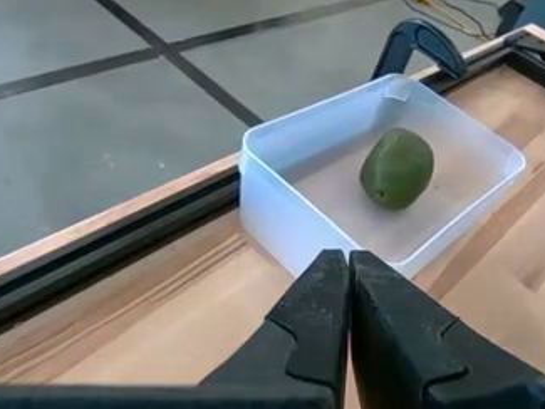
Of the two, the point at (x=475, y=305) and the point at (x=89, y=356), which is closest to the camera?
(A) the point at (x=475, y=305)
(B) the point at (x=89, y=356)
B
Looking at this photo, what's the depth of the point at (x=401, y=134)?
(A) 157.4 cm
(B) 99.9 cm
(C) 40.3 cm
(D) 63.5 cm
C
In terms of depth, which comes first from the camera: the point at (x=121, y=12) or the point at (x=344, y=141)?
(A) the point at (x=344, y=141)
(B) the point at (x=121, y=12)
A
From the camera, how far is the point at (x=274, y=359)?
(A) 22.9 cm
(B) 43.5 cm
(C) 6.3 cm
(D) 12.0 cm
C
Calculate the distance from the point at (x=475, y=305) to the point at (x=121, y=12).
(A) 906.2 cm
(B) 455.9 cm
(C) 229.4 cm
C
Is the point at (x=287, y=67) more than 500 cm from where the picture was taken?
(A) Yes
(B) No
B
What's the length of the vector from the point at (x=344, y=141) to the point at (x=274, y=359)?
(A) 38.4 cm
(B) 26.7 cm
A
